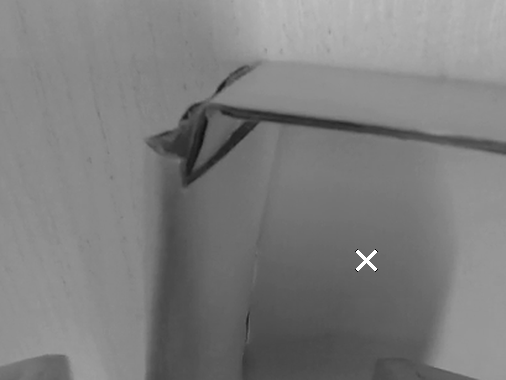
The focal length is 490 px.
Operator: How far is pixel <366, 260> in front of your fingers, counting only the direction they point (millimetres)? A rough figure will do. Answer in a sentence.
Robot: Measured along the approach axis, the fingertips are short of pixel <366, 260> by 15 millimeters.
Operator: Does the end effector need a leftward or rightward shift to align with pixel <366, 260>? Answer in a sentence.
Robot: With the gripper as reference, pixel <366, 260> sits to the right.
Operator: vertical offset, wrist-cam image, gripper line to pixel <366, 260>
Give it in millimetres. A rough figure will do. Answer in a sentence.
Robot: The up/down move of the end effector in its own frame that lines it up with pixel <366, 260> is 18 millimeters up.
